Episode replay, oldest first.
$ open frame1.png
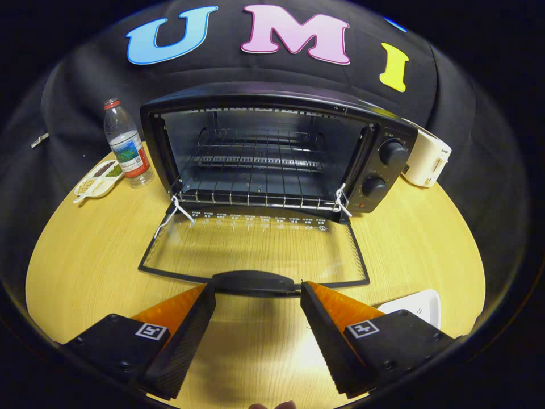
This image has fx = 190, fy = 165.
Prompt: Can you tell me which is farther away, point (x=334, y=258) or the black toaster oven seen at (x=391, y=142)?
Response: point (x=334, y=258)

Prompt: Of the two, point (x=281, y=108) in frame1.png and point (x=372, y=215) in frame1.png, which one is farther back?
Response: point (x=372, y=215) in frame1.png

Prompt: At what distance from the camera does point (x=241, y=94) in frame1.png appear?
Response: 5.6 inches

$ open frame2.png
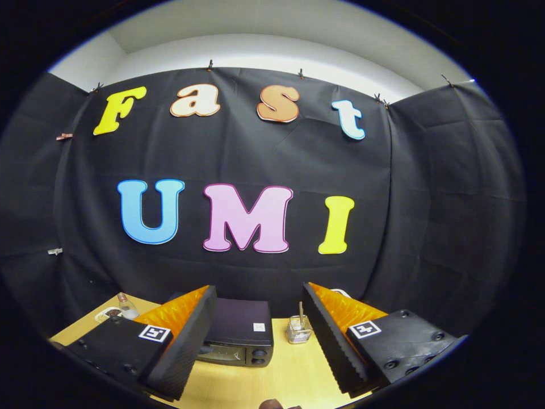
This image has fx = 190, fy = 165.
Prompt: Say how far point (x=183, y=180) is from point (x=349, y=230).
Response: 31.3 inches

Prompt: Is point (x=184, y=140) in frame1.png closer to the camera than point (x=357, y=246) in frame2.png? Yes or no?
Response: yes

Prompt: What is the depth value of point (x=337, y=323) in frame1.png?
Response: 3.1 inches

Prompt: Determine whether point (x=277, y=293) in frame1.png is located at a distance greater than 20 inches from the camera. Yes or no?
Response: no

